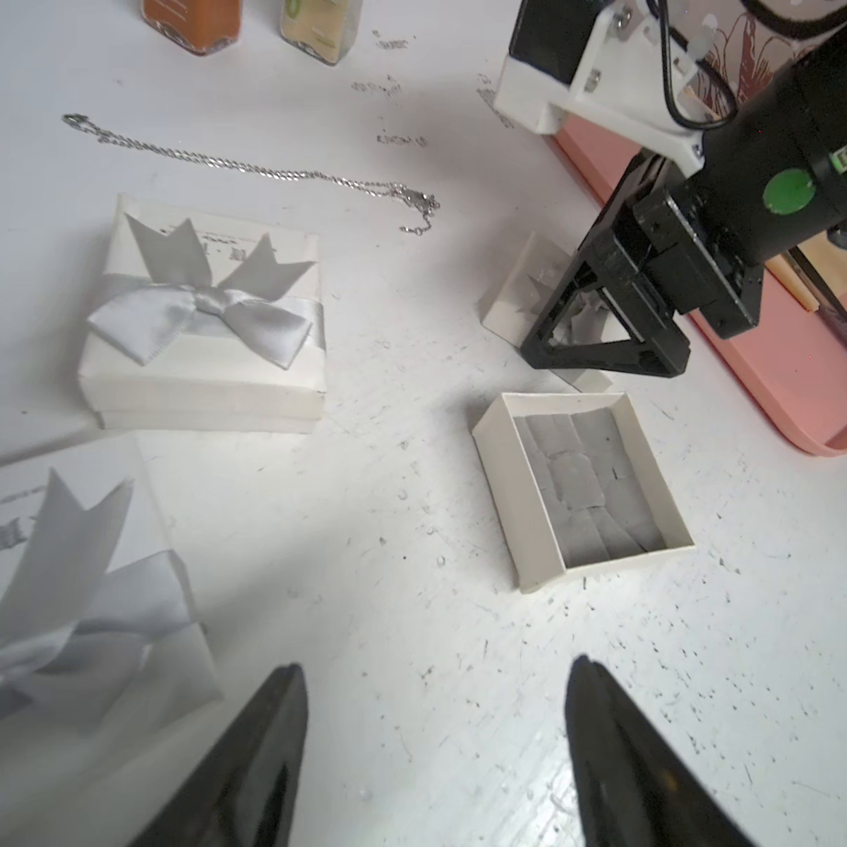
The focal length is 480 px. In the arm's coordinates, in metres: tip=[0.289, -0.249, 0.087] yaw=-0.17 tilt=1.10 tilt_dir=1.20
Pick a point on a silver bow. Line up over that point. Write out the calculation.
Silver bow: at (145, 319)
Where the gripper would land: (354, 711)
Offset right in the image: about -0.084 m
Offset up in the image: about 0.094 m
Image right, in the arm's axes = (cos(yaw), sin(yaw)) = (cos(-0.17), sin(-0.17)) = (0.986, -0.169)
Image up, in the arm's axes = (-sin(yaw), cos(yaw)) = (0.169, 0.986)
Move = offset right * image right + offset up * image up = -0.084 * (0.986, -0.169) + 0.094 * (0.169, 0.986) = (-0.067, 0.107) m
Target = tip + move = (0.289, -0.249) + (-0.067, 0.107) = (0.222, -0.142) m
Length of the move = sqrt((-0.067)^2 + 0.107^2) = 0.126 m
Lined up before moving (within 0.02 m)? 0.126 >= 0.02, so no
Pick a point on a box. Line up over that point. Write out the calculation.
Box: at (563, 483)
Where the gripper would land: (354, 711)
Offset right in the image: about 0.078 m
Offset up in the image: about 0.077 m
Image right, in the arm's axes = (cos(yaw), sin(yaw)) = (cos(-0.17), sin(-0.17)) = (0.986, -0.169)
Image up, in the arm's axes = (-sin(yaw), cos(yaw)) = (0.169, 0.986)
Move = offset right * image right + offset up * image up = 0.078 * (0.986, -0.169) + 0.077 * (0.169, 0.986) = (0.090, 0.063) m
Target = tip + move = (0.289, -0.249) + (0.090, 0.063) = (0.379, -0.186) m
Length of the move = sqrt(0.090^2 + 0.063^2) = 0.110 m
Lined up before moving (within 0.02 m)? 0.110 >= 0.02, so no
